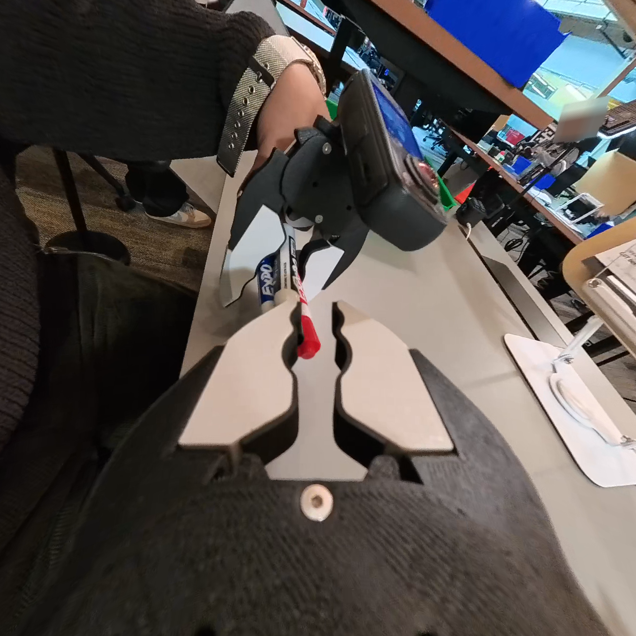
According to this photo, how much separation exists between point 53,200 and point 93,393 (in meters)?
1.310

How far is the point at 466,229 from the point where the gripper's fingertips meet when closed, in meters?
0.760

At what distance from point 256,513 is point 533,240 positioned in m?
2.367

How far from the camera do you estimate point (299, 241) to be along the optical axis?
14.61 inches

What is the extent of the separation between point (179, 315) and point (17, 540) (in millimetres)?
212

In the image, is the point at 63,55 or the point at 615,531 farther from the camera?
the point at 615,531

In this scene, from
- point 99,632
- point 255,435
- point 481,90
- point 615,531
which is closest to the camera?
point 99,632

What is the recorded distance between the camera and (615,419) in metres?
0.447

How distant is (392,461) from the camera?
61mm

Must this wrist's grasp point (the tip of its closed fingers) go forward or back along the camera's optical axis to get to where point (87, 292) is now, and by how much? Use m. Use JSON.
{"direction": "forward", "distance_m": 0.125}

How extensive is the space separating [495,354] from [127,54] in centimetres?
52.2

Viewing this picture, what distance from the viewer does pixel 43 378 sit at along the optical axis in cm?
21.2

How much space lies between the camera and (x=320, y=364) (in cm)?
26.6

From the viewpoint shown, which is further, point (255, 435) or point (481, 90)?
point (481, 90)

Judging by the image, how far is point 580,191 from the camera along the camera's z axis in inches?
65.35

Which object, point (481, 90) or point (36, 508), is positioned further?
point (481, 90)

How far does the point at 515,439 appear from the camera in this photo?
1.047 feet

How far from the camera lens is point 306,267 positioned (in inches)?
8.42

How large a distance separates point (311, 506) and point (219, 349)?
0.060 metres

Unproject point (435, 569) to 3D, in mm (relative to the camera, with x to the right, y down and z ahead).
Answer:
(19, 40, 43)

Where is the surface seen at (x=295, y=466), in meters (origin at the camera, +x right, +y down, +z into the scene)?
(-0.017, 0.111, 0.200)

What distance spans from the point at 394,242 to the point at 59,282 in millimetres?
319

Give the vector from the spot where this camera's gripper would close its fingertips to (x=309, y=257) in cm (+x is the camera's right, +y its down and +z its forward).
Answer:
(-0.6, -4.0, 6.3)

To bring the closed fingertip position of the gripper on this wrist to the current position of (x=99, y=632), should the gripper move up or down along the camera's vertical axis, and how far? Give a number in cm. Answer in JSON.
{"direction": "down", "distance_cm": 5.0}

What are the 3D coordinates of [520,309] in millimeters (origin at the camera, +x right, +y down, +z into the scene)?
(425, -18, 561)

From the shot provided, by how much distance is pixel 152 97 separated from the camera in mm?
194

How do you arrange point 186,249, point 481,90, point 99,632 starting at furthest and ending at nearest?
1. point 186,249
2. point 481,90
3. point 99,632
